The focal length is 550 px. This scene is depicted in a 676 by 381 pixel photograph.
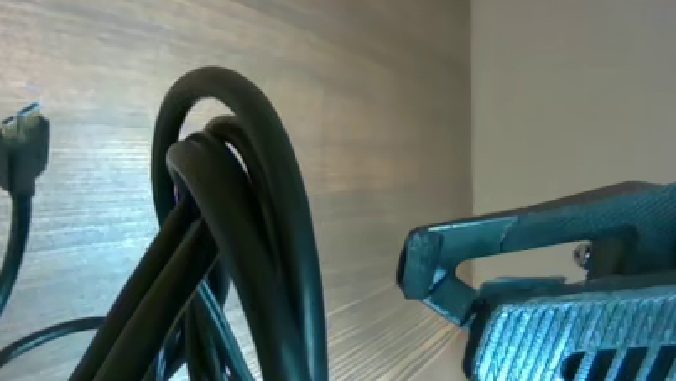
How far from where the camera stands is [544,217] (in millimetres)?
140

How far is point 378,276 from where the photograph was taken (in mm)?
629

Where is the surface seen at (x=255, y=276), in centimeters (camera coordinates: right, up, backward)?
(-1.1, -1.1, -6.9)

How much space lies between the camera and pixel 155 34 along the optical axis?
0.352 m

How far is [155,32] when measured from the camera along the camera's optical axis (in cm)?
35.2

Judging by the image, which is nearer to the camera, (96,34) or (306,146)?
(96,34)

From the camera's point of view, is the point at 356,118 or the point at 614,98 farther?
the point at 614,98

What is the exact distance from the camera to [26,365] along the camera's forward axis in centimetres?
26.9

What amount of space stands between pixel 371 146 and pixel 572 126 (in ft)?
1.315

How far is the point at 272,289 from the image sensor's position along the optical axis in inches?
2.71

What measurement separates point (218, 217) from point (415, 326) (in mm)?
688

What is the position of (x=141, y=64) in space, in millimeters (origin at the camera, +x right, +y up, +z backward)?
(-124, 79, -342)

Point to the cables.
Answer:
(274, 247)

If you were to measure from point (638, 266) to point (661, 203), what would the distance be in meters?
0.017

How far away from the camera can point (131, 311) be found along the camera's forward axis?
0.082 meters

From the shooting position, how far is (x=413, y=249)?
137 millimetres

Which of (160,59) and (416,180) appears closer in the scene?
(160,59)

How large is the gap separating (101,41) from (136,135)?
57 mm
